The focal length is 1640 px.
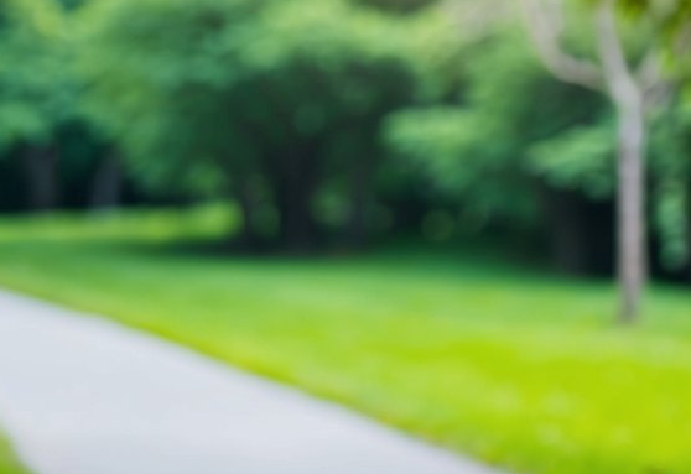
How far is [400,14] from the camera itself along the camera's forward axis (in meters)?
37.2

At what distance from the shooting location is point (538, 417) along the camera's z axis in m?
12.3

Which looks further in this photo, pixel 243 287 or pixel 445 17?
pixel 445 17

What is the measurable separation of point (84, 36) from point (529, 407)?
2380 centimetres

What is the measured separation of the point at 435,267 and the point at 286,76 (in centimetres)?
491

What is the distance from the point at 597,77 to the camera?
868 inches

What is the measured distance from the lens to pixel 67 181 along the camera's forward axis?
189 ft

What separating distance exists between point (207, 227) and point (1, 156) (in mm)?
14812

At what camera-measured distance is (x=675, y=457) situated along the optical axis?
10.4 meters

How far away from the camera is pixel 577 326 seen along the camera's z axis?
20.7 meters

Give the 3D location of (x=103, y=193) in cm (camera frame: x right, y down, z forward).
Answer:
(-792, -142, 5323)

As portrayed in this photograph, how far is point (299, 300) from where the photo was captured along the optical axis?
23.5m

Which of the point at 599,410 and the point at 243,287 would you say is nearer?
the point at 599,410

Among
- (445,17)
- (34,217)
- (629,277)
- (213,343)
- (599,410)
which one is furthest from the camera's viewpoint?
(34,217)

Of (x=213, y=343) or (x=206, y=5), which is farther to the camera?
(x=206, y=5)

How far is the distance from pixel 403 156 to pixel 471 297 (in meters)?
11.5

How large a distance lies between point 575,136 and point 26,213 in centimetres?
3252

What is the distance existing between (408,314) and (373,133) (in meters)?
14.8

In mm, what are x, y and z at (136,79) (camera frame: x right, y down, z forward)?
(-4322, -3261, 33737)

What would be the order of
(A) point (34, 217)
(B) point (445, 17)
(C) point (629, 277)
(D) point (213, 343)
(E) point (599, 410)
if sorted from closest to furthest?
(E) point (599, 410) < (D) point (213, 343) < (C) point (629, 277) < (B) point (445, 17) < (A) point (34, 217)

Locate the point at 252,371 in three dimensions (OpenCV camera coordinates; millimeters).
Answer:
(-895, 1292, 15620)

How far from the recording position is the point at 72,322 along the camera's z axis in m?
19.7

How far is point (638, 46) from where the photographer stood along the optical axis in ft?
98.5
